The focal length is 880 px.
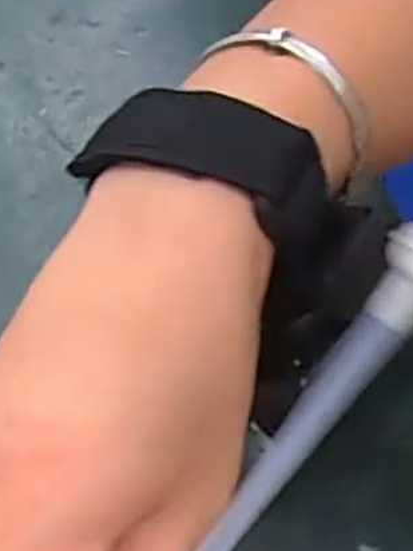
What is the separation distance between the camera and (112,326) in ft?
0.592

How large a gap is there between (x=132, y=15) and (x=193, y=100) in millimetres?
242

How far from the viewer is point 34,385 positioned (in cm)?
17.6

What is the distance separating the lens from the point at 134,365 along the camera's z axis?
175 millimetres

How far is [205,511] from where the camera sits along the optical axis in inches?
7.64

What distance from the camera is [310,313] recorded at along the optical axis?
0.713 ft

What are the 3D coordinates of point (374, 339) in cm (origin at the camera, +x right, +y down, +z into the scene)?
(3.7, 1.4, 18.9)

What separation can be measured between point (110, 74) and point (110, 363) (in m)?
0.264

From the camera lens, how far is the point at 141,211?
20.0cm

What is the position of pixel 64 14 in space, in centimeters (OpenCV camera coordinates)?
(-6.7, -12.6, 43.8)

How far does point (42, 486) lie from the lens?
0.530 ft

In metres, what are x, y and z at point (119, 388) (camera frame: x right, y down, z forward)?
(-0.017, 0.022, 0.172)

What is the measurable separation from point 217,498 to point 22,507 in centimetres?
4.9

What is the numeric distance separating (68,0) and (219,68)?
0.722 ft

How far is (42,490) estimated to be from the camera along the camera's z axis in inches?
6.36

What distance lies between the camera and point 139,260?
0.627ft
